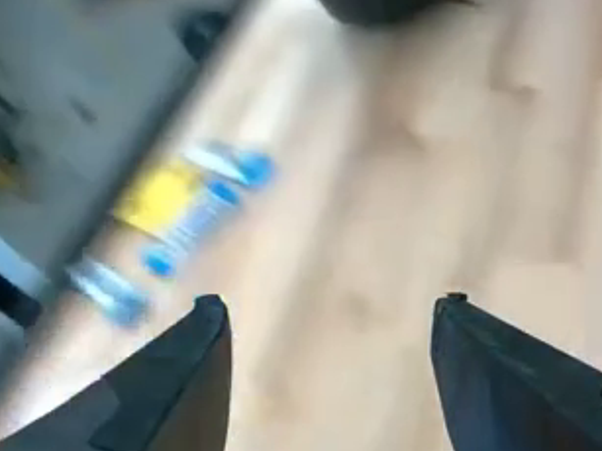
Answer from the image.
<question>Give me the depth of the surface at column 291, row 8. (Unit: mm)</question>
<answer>705 millimeters</answer>
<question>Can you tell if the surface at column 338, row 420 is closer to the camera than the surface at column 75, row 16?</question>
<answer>yes</answer>
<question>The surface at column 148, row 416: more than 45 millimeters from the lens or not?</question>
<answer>yes</answer>
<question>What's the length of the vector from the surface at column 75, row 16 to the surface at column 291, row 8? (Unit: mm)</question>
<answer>3177 millimeters</answer>
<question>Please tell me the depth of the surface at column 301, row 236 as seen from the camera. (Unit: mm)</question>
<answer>479 millimeters</answer>
